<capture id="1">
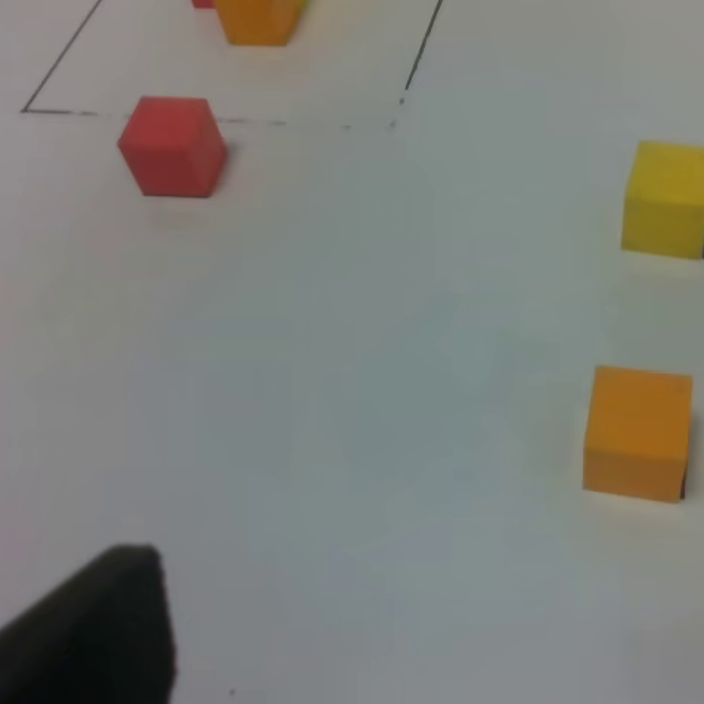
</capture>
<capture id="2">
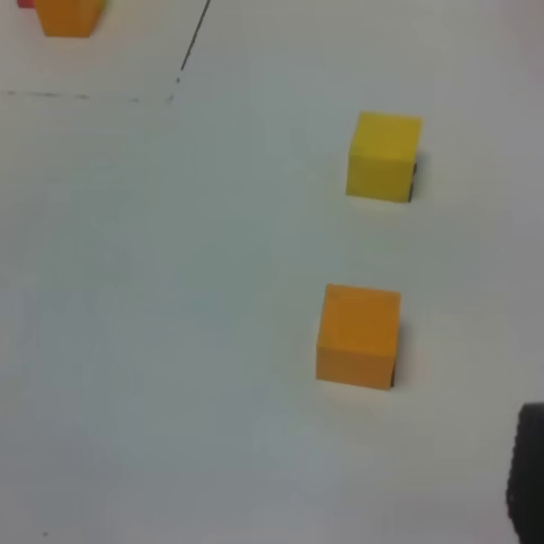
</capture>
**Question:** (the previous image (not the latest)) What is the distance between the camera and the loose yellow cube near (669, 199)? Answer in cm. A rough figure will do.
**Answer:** Roughly 42 centimeters

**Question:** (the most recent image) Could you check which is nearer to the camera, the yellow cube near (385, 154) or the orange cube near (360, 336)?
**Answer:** The orange cube

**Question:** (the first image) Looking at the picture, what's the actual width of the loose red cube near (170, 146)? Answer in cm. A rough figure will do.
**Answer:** Roughly 6 centimeters

